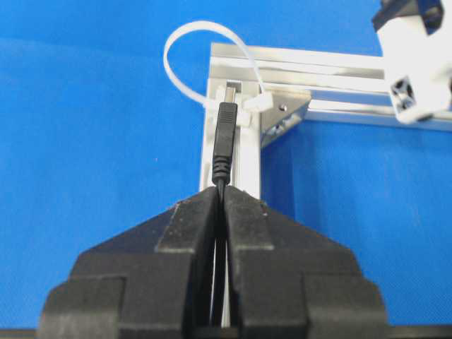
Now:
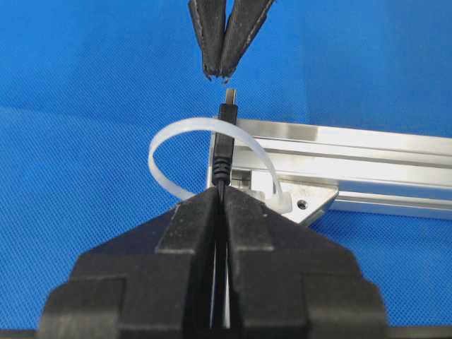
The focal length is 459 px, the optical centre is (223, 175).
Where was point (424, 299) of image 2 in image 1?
[379, 183]
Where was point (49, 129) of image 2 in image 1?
[75, 60]
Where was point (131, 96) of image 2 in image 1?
[142, 35]
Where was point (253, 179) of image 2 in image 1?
[243, 87]
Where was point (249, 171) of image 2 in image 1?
[240, 83]
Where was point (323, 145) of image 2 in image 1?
[296, 63]
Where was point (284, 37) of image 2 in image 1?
out of view
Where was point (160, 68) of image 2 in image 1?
[165, 14]
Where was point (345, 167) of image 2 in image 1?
[316, 80]
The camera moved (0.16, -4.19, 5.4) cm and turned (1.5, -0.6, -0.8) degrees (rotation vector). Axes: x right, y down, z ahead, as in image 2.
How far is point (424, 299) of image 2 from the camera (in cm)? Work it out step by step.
In image 1: (379, 183)
Lens distortion: small
Corrected for the turn = (379, 183) rotated by (-1.5, 0.6, 0.8) degrees = (384, 197)
Disparity in y = 197 - 299 = -102 px
Pixels from centre = 197 - 175 = 22 px
Depth = (focal length * move down - pixels from centre * move ahead) / disparity = (459 * (-4.19) - 22 * 5.4) / (-102) = (-1923.21 - 118.8) / (-102) = -2042.01 / (-102) = 20.0 cm
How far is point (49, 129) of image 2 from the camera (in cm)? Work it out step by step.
In image 1: (75, 60)
Lens distortion: small
Corrected for the turn = (75, 60) rotated by (-1.5, 0.6, 0.8) degrees = (83, 71)
Disparity in y = 71 - 129 = -58 px
Pixels from centre = 71 - 175 = -104 px
Depth = (focal length * move down - pixels from centre * move ahead) / disparity = (459 * (-4.19) - (-104) * 5.4) / (-58) = (-1923.21 - (-561.6)) / (-58) = -1361.61 / (-58) = 23.5 cm
